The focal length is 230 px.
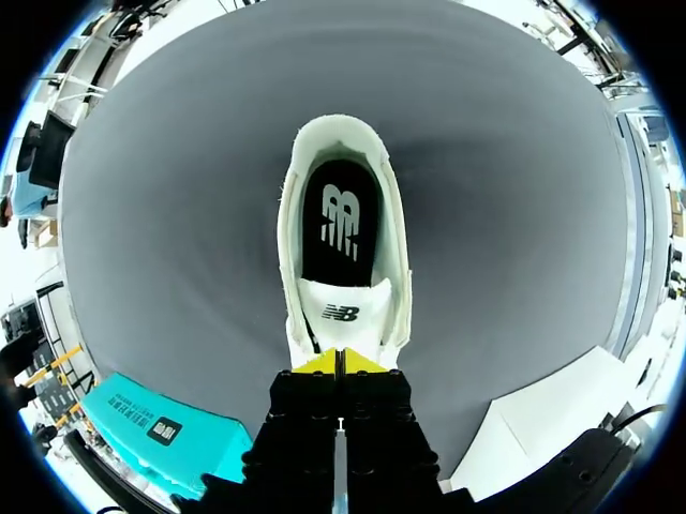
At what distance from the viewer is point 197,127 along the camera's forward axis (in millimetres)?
197

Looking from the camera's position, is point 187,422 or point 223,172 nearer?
point 223,172

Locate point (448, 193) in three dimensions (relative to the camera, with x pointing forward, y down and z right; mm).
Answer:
(203, -70, 108)

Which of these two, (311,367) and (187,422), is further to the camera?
(187,422)

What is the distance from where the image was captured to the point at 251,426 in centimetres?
27.2

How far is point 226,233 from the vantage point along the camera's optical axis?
21.9cm

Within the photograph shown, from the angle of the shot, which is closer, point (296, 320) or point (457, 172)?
point (296, 320)

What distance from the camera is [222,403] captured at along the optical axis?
0.265 metres

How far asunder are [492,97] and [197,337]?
491 millimetres

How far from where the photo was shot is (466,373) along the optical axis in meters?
0.240

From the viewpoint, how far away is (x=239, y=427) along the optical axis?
0.848 feet

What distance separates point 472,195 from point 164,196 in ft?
1.187

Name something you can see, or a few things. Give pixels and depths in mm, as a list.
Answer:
- tongue (343, 313): 127 mm

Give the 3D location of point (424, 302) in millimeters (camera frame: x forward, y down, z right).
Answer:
(224, 42, 88)

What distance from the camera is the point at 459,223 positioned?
0.683 feet

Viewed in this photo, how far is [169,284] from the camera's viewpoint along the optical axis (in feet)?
0.765

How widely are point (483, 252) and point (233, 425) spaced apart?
1.389 ft

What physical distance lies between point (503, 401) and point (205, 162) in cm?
53.0
